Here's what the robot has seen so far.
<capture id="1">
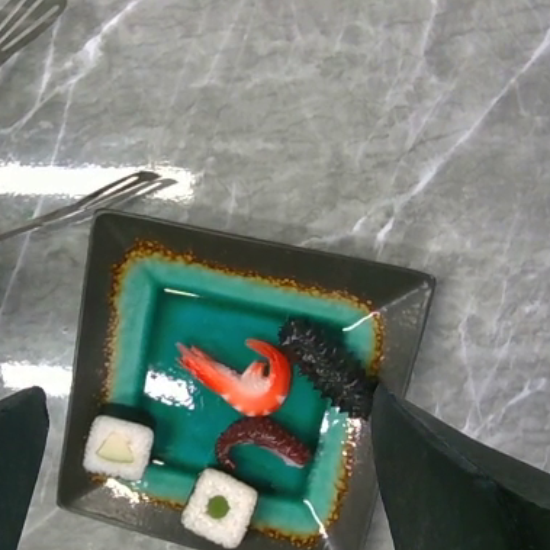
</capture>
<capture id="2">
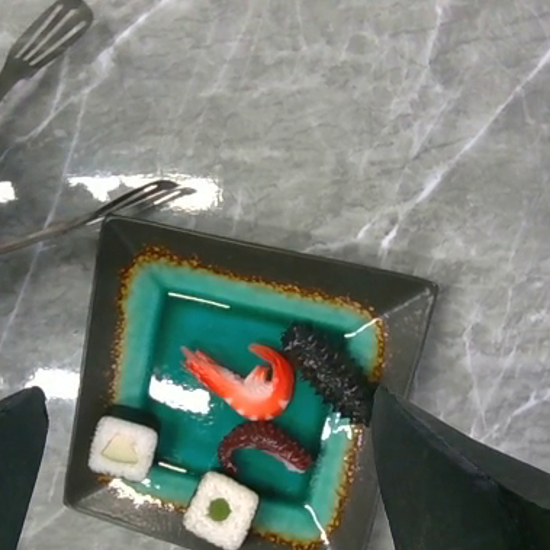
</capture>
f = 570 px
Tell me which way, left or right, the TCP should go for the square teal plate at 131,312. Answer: Left, that's it.
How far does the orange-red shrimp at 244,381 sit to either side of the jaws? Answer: For the orange-red shrimp at 244,381: 1.6 cm to the right.
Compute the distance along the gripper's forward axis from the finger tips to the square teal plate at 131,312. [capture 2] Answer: About 16.7 cm along the axis.
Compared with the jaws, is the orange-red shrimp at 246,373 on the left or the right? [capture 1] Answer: Hmm, right.
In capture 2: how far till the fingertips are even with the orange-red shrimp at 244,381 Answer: Roughly 12.6 cm ahead of the tips.
